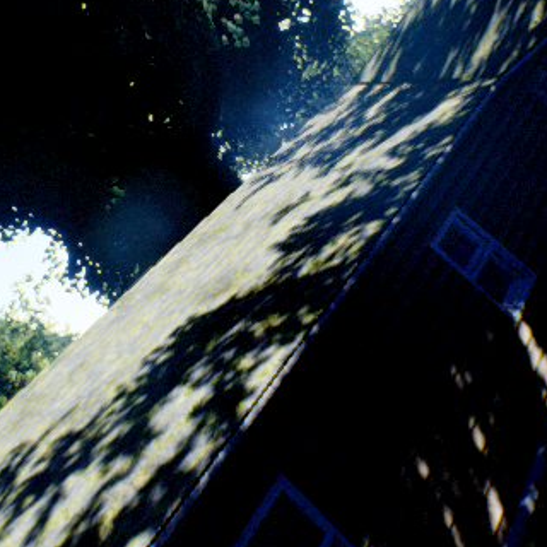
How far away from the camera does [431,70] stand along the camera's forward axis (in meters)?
11.0

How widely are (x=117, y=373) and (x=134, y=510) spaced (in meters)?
3.23

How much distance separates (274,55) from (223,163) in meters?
5.40

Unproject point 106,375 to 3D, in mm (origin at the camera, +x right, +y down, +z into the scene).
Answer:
(-2457, 1429, 8068)

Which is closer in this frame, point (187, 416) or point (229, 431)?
point (229, 431)

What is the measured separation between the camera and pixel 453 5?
1130 centimetres

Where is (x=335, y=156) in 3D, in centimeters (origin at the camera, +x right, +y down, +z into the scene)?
(116, -229, 1047)

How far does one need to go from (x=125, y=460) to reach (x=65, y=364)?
15.7 feet

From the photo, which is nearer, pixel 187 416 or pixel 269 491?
pixel 187 416

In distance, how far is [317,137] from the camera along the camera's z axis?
13052mm

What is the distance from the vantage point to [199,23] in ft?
48.7

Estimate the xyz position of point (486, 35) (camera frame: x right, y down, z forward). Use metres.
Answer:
(3.64, -4.15, 9.37)

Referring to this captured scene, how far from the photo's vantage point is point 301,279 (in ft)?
21.9

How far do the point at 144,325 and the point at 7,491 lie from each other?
3011mm

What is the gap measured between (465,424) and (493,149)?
4.92 m

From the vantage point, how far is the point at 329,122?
13746mm

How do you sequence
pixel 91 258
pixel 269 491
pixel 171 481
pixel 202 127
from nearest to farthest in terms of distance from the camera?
pixel 171 481, pixel 269 491, pixel 202 127, pixel 91 258

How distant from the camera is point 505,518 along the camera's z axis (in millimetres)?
7333

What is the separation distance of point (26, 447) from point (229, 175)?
17.8 m

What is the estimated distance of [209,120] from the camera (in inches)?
849

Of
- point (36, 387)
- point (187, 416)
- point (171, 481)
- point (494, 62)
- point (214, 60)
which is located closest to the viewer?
point (171, 481)

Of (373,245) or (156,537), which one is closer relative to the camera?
(156,537)

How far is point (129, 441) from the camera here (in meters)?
5.93
